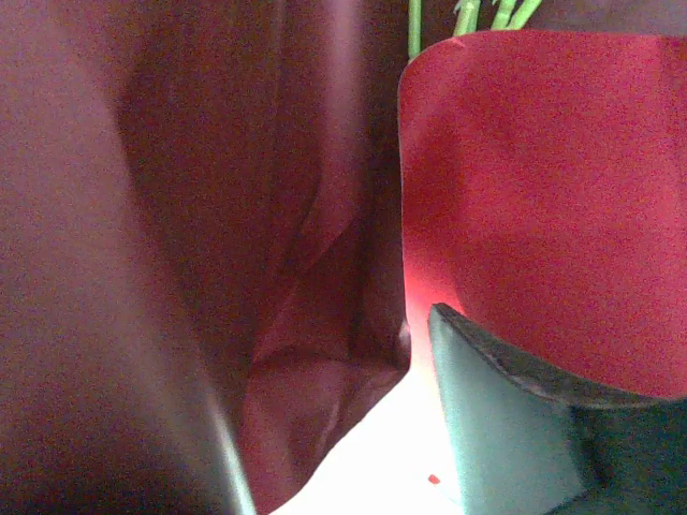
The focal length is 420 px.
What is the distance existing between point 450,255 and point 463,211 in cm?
1.6

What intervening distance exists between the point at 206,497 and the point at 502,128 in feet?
0.448

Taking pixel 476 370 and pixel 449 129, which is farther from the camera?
pixel 449 129

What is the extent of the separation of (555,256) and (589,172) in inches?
1.19

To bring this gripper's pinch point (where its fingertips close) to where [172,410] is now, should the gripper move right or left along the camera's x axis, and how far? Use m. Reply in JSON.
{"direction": "left", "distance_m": 0.031}

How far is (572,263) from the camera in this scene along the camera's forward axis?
14.0 centimetres

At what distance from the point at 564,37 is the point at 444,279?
0.087 m

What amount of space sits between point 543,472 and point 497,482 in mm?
22

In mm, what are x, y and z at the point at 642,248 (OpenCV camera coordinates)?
(97, -2, 136)

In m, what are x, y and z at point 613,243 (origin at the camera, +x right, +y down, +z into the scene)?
(0.088, -0.004, 0.138)

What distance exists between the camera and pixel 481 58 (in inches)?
5.29

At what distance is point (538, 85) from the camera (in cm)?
13.5

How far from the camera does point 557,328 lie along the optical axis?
142 millimetres

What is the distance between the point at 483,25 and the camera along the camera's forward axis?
165mm

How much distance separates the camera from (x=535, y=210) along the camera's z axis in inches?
5.56

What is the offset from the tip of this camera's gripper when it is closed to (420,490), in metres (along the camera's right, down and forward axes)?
(0.057, 0.155, 0.160)

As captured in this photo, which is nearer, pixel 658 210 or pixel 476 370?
pixel 476 370

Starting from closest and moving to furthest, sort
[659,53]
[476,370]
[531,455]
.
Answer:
[531,455]
[476,370]
[659,53]

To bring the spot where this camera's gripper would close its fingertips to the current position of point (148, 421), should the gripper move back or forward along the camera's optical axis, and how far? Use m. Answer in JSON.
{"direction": "back", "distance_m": 0.077}

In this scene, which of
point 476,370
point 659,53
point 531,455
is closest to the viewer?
point 531,455

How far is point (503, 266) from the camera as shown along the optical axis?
143 mm

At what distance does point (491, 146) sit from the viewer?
0.460 feet

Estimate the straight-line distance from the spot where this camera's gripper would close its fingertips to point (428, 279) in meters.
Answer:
0.033

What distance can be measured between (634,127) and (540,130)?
0.097 feet

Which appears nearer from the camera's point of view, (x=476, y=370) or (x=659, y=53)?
(x=476, y=370)

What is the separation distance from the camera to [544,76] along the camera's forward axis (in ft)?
0.443

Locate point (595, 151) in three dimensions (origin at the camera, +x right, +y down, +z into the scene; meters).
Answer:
(0.083, -0.034, 0.138)
